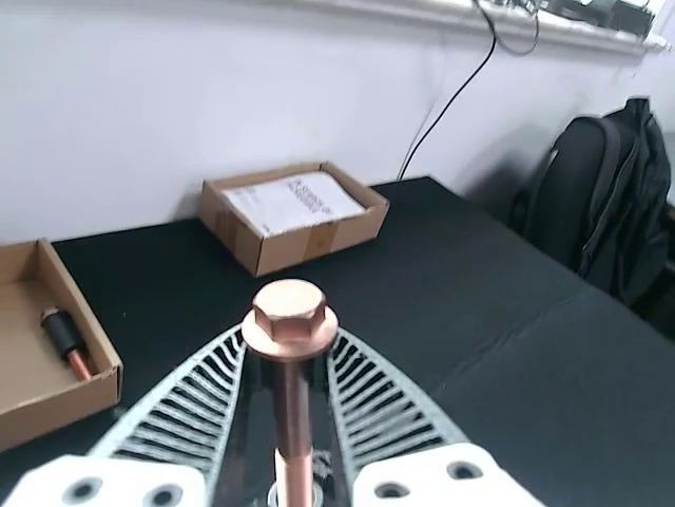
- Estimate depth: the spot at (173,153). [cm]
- Around 46.2 centimeters.
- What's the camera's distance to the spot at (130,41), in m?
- It's about 0.381 meters away.
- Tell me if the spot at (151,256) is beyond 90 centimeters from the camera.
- no
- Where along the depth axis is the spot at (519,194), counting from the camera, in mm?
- Depth: 998 millimeters.
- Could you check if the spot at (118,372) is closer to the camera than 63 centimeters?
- yes
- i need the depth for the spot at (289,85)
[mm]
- About 503 millimeters.
